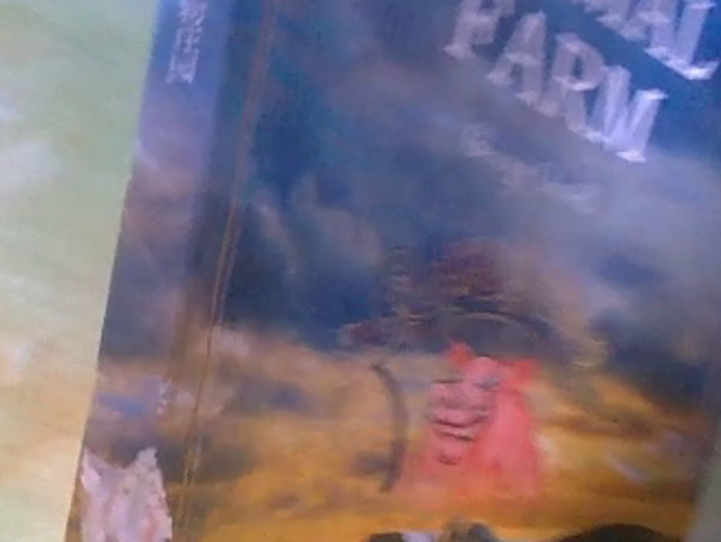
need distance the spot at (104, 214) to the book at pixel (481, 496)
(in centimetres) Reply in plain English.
Straight-line distance, the spot at (104, 214) to the book at pixel (481, 496): 7.4 cm.
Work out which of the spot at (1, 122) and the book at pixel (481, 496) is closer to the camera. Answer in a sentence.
Between the spot at (1, 122) and the book at pixel (481, 496), the one closer to the camera is the spot at (1, 122).
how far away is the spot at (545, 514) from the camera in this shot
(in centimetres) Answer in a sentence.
Along the camera's viewing axis, the spot at (545, 514) is 14.9 cm out.
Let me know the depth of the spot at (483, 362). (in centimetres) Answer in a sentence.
The distance between the lens and the spot at (483, 362) is 13.7 cm.
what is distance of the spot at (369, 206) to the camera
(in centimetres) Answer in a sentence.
The camera is separated from the spot at (369, 206) by 12.1 cm.
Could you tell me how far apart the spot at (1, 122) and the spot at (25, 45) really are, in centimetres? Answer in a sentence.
Between the spot at (1, 122) and the spot at (25, 45), the distance is 1.0 cm.
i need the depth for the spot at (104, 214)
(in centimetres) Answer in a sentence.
The estimated depth of the spot at (104, 214) from the camera is 11.7 cm.
